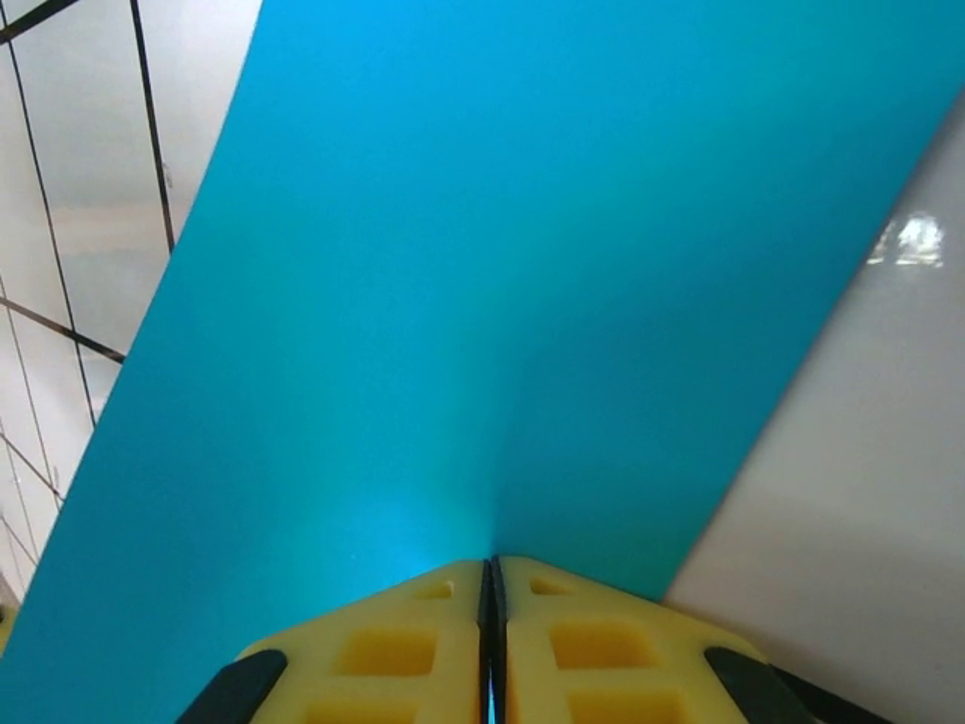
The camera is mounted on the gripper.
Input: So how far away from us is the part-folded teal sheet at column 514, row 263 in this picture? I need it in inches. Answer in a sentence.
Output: The camera is separated from the part-folded teal sheet by 3.1 inches.
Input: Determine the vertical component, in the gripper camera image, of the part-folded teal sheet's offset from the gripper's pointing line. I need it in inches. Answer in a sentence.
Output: In gripper coordinates, the vertical delta from the gripper's pointing axis to the part-folded teal sheet is 2.0 inches up.
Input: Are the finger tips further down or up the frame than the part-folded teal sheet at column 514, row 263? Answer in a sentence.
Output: In the frame, the finger tips appear further down.
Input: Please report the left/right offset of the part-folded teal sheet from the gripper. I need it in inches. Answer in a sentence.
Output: The side-to-side move that centers the gripper on the part-folded teal sheet is 0.1 inches right.
